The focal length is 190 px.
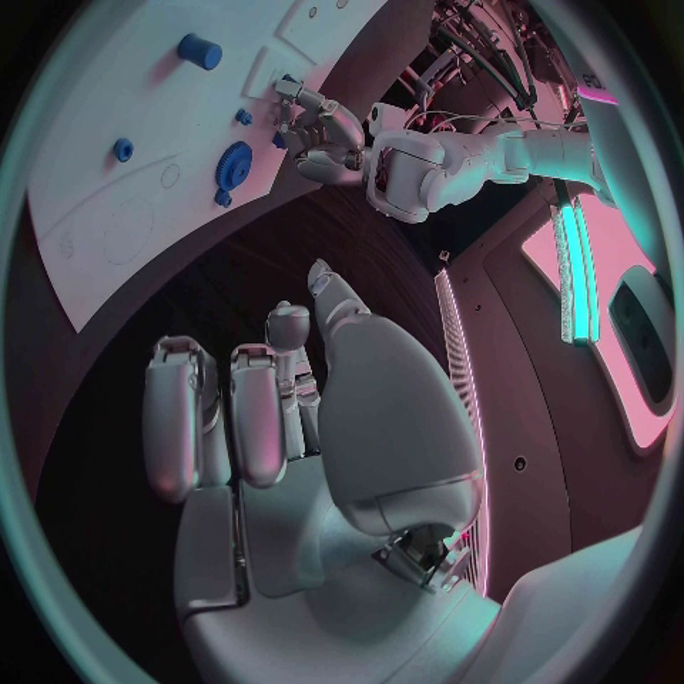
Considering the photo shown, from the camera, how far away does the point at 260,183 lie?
0.30 metres

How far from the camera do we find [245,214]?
1.147 ft

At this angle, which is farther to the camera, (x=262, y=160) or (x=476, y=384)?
(x=476, y=384)

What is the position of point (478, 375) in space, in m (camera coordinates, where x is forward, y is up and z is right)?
(1.435, -0.244, 1.264)

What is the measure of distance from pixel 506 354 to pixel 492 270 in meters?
1.04

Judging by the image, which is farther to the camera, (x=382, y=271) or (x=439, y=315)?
(x=439, y=315)

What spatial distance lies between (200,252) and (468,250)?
325.6cm

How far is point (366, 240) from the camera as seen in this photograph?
5.664ft

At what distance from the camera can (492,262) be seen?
6.101ft

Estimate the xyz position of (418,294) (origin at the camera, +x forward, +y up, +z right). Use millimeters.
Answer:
(2055, 431, 933)

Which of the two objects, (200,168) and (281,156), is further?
(281,156)

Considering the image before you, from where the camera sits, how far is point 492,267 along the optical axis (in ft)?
6.01

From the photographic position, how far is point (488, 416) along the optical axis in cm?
118.6

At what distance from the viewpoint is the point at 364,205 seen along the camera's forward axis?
2.06 m

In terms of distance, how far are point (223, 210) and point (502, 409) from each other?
5.858 ft

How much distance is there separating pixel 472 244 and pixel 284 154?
10.247 ft

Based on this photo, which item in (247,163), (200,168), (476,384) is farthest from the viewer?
(476,384)

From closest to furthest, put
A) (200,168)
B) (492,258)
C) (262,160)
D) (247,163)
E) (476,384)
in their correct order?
(200,168) → (247,163) → (262,160) → (476,384) → (492,258)

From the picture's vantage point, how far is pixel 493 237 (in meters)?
2.01

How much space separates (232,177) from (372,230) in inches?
77.53

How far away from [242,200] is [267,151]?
0.08 metres

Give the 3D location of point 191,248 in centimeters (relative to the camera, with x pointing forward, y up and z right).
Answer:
(24.4, 12.0, -23.4)

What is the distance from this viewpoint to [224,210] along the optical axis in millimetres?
258
